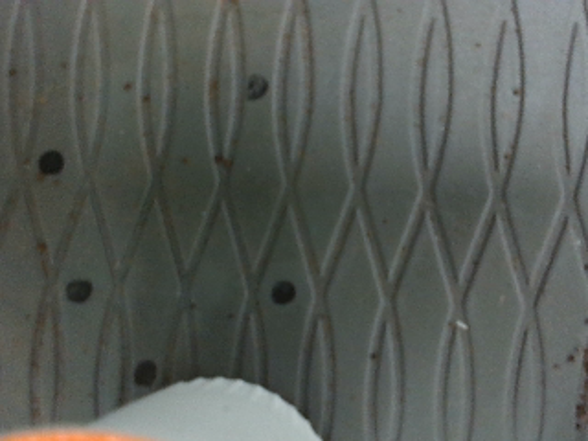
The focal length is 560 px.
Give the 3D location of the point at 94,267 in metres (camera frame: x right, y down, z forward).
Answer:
(-0.031, 0.007, 0.083)

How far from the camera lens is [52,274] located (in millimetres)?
84

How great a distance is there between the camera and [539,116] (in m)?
0.081

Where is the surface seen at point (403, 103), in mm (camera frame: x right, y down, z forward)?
(14, -17, 81)

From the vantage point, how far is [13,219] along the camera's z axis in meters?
0.084

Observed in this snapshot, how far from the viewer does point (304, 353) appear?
3.26 inches

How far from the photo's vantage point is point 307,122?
82 mm

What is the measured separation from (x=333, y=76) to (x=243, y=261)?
3.0 cm

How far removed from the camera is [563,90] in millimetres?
80

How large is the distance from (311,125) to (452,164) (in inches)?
0.83

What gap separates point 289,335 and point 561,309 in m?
0.039

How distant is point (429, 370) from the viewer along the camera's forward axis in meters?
0.082

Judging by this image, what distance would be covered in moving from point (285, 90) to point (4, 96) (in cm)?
4.1

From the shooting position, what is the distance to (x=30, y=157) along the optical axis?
0.273 ft

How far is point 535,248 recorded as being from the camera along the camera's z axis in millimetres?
81

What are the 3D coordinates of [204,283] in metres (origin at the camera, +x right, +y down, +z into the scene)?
(-0.014, 0.009, 0.083)

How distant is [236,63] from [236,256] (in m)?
0.028

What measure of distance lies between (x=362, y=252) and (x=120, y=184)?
0.037 metres
